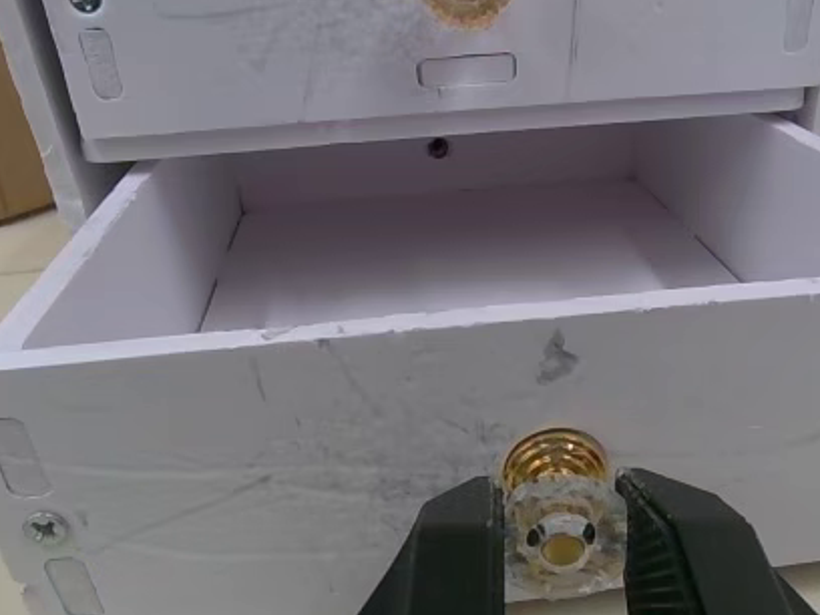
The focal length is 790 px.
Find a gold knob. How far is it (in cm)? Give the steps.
Position in the image: (559, 505)
Endpoints: (560, 428), (567, 597)
Apparent size = sqrt((567 - 560)^2 + (597 - 428)^2) = 169 px
Physical size: about 2.1 cm
Depth = focal length * physical size / apparent size = 790 * 2.1 / 169 = 9.8 cm
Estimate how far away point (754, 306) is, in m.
0.096
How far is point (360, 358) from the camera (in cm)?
9.3
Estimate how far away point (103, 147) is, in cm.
14.7
